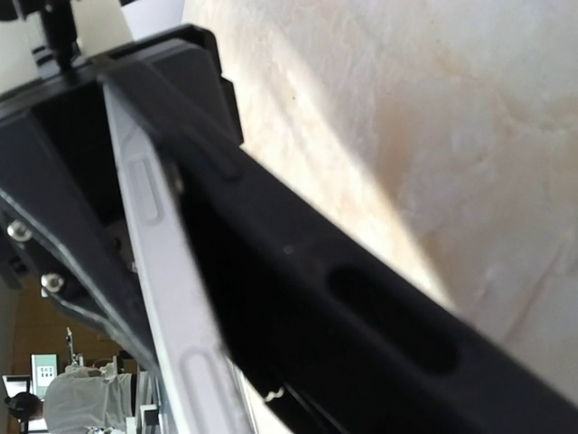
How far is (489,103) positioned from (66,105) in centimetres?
11.3

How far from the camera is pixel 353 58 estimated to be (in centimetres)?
18.2

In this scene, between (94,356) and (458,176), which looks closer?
(458,176)

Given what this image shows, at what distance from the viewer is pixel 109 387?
2623mm

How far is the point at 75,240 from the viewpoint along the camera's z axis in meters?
0.091

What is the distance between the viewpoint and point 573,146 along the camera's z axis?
0.301 ft

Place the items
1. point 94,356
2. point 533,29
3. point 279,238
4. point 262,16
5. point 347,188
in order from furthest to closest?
point 94,356
point 262,16
point 347,188
point 533,29
point 279,238

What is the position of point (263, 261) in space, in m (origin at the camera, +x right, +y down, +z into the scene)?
(-0.003, 0.006, 0.061)

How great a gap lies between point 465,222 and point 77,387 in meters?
3.012

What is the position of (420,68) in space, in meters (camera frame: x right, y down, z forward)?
(0.044, -0.048, 0.142)

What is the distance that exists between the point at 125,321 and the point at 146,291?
0.020 metres

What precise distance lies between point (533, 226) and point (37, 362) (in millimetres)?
3841

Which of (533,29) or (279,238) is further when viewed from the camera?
(533,29)

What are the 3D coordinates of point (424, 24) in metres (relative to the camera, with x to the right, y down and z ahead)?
(0.045, -0.062, 0.140)

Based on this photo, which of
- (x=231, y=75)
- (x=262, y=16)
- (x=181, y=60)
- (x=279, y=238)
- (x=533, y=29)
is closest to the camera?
(x=279, y=238)

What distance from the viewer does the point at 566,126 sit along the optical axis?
3.67 inches

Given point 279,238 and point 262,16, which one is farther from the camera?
point 262,16

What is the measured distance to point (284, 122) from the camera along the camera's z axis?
0.827ft

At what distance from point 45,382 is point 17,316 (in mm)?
1120

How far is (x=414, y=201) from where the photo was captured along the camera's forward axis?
5.74 inches

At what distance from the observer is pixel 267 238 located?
0.204 feet

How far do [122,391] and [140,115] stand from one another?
114.02 inches

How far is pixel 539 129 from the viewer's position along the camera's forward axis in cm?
10.0
